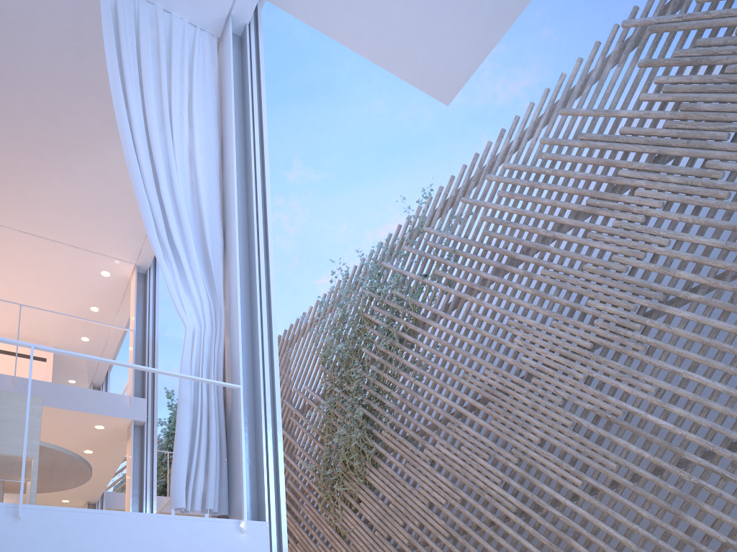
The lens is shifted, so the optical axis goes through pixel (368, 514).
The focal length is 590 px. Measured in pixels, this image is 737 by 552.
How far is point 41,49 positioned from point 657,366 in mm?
3205

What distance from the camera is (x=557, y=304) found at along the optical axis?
4.78 meters

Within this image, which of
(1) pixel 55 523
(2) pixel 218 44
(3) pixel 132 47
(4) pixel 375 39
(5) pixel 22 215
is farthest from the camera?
(5) pixel 22 215

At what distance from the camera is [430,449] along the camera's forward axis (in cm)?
393

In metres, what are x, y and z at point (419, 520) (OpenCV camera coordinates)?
(0.34, 0.05, 3.94)

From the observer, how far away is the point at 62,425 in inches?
150

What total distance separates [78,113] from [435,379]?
7.98 ft

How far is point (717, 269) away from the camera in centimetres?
270

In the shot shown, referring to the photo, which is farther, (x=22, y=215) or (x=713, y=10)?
(x=22, y=215)

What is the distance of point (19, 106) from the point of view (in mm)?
2959

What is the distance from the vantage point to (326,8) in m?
2.85

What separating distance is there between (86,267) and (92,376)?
1.57 metres

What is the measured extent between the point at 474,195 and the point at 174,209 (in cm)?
235

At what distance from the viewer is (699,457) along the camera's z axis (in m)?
2.67

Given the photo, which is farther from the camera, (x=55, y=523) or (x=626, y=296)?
(x=626, y=296)

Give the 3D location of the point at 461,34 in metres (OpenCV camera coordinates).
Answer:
(0.47, -2.44, 3.01)

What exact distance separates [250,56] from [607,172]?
1908 mm

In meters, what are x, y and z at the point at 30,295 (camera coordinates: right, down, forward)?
(-2.47, -1.60, 4.33)

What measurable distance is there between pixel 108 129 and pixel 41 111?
310mm

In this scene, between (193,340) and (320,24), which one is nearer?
(193,340)

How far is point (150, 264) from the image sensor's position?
4.12m

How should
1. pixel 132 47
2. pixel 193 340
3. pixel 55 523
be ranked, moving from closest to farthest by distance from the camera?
pixel 55 523, pixel 193 340, pixel 132 47

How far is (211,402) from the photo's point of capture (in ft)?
7.14
